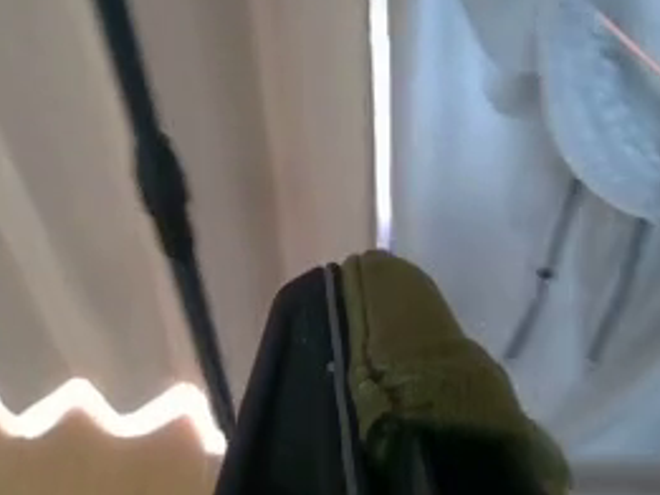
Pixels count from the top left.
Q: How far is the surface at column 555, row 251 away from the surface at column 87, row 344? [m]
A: 0.768 m
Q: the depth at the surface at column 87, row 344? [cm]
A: 113.7 cm
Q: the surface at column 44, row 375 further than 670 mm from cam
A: Yes
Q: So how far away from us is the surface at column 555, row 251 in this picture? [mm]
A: 567 mm
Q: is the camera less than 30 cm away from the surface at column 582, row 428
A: No
